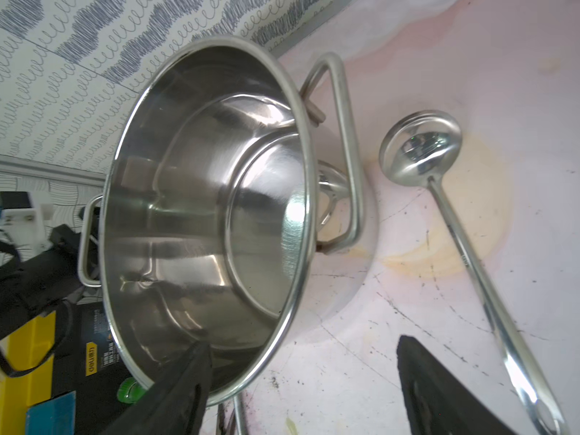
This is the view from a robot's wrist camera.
From the look of it, point column 165, row 329 is 257mm from the camera.
From the look of it, point column 85, row 69 is 404mm from the camera.
From the look of it, point column 50, row 291 is 293mm from the camera.
From the look of it, point column 17, row 50 is 361mm from the camera.
